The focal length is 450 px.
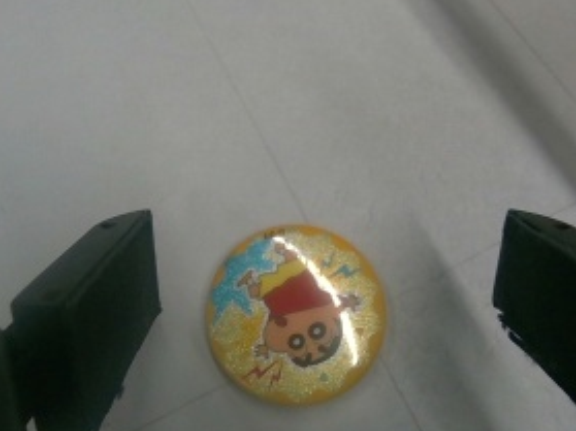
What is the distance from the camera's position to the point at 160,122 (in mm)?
133

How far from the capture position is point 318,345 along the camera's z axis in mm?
106

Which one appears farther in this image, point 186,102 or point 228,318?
point 186,102

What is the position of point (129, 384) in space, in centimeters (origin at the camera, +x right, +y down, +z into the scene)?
(-3.9, 4.1, 11.0)

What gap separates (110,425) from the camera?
0.107 meters

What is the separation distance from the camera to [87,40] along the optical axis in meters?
0.142

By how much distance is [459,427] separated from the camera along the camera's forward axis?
107 millimetres

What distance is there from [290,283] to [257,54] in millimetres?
75

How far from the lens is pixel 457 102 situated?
13.7 centimetres

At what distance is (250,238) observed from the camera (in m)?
0.117

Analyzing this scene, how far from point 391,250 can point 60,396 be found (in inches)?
3.34

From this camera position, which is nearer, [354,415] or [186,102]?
[354,415]

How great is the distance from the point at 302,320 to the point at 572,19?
0.441 ft

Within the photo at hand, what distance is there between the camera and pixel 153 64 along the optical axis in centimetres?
14.0

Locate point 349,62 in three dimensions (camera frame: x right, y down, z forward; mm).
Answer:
(20, -48, 141)

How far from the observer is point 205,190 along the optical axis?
0.414 feet

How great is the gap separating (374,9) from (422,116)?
0.043 metres

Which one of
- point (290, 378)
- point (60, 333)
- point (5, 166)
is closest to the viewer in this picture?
point (60, 333)

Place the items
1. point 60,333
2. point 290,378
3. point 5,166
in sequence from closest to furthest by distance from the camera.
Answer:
1. point 60,333
2. point 290,378
3. point 5,166

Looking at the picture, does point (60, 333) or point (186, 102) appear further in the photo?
point (186, 102)

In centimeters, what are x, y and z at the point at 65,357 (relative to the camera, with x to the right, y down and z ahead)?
(-3.1, 2.0, 6.2)

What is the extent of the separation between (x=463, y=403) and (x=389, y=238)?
4.4 centimetres

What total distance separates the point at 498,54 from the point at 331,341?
106 millimetres
